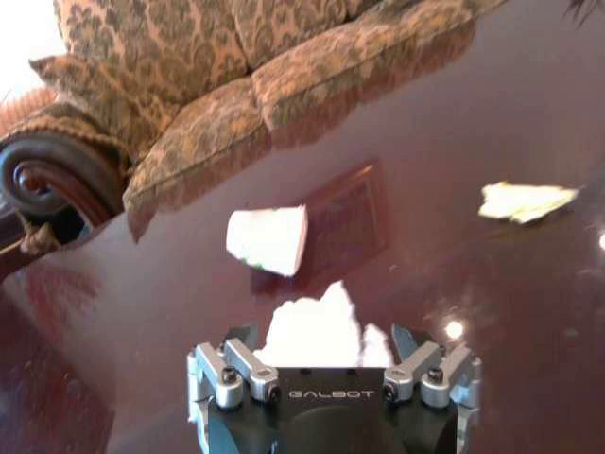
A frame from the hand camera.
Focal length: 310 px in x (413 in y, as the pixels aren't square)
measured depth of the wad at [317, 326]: 11.4 inches
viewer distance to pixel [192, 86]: 56.7 inches
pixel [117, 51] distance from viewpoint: 53.7 inches
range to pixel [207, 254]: 17.2 inches
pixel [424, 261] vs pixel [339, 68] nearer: pixel [424, 261]
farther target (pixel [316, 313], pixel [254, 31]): pixel [254, 31]
